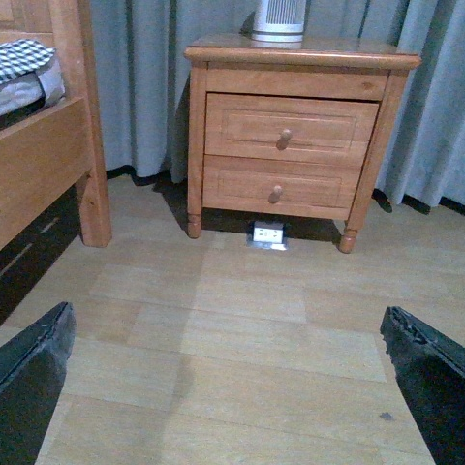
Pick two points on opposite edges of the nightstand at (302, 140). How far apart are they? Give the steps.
Real size: about 44.4 cm
Edges: (190, 130), (385, 149)
Size in pixels = sqrt((385 - 190)^2 + (149 - 130)^2) = 196 px
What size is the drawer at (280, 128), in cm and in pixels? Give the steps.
Real size: about 37.2 cm
Edges: (206, 124), (371, 135)
Size in pixels = sqrt((371 - 206)^2 + (135 - 124)^2) = 165 px
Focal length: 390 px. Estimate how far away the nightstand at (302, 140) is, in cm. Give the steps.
Distance from the camera = focal length * real size / size in pixels = 390 * 44.4 / 196 = 88.3 cm
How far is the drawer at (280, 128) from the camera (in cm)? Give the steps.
Distance from the camera = focal length * real size / size in pixels = 390 * 37.2 / 165 = 87.9 cm
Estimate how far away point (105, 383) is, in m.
0.69
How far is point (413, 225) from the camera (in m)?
1.18
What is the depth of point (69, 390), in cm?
67.2
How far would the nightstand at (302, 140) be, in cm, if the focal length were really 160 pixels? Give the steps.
Distance from the camera = focal length * real size / size in pixels = 160 * 44.4 / 196 = 36.2 cm
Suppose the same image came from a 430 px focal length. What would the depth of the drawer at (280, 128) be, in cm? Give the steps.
Distance from the camera = focal length * real size / size in pixels = 430 * 37.2 / 165 = 96.9 cm
